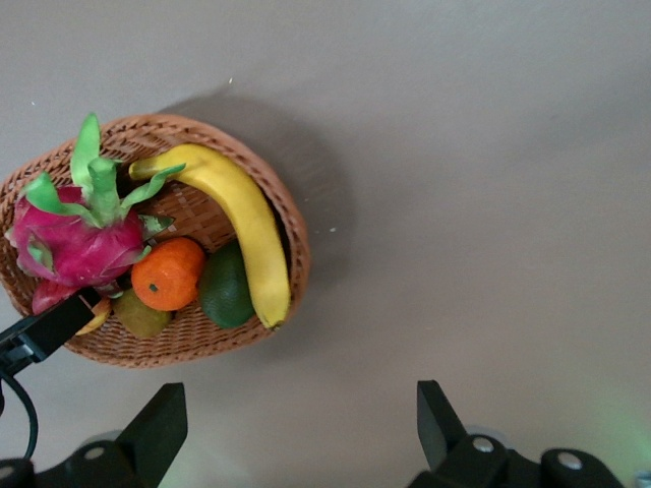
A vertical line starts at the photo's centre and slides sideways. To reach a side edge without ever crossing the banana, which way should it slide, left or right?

right

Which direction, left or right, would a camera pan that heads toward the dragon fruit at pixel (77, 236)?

left

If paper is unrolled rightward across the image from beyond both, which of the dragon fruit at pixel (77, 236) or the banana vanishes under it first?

the dragon fruit

